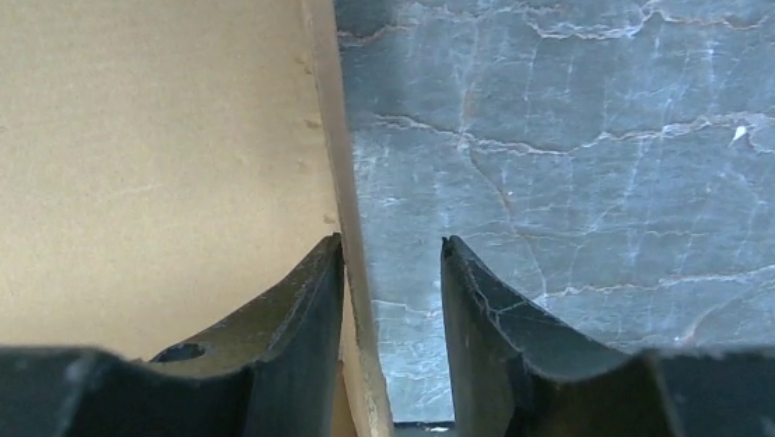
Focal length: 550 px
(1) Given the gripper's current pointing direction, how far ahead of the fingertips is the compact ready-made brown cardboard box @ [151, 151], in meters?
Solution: Approx. 0.030 m.
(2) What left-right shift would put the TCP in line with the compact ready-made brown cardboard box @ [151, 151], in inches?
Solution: Left 2.8 in.
